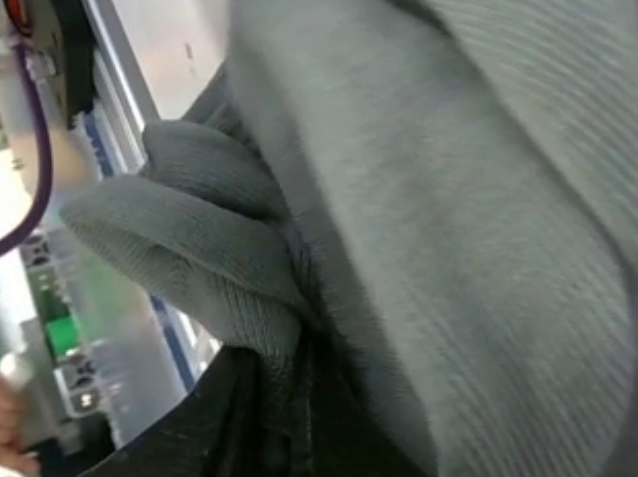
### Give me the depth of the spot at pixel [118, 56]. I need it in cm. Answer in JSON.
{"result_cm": 25.0}

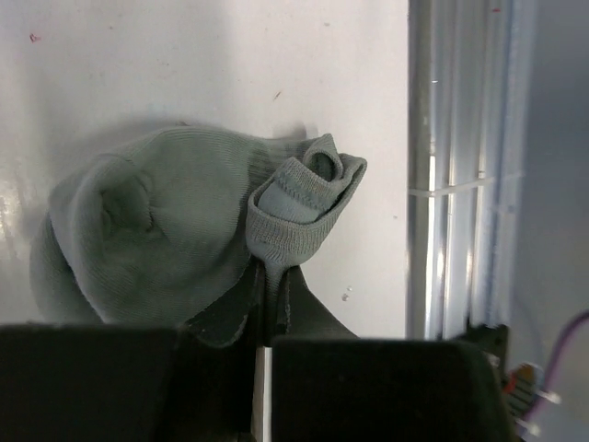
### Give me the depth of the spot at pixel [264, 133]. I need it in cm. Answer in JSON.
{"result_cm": 14.8}

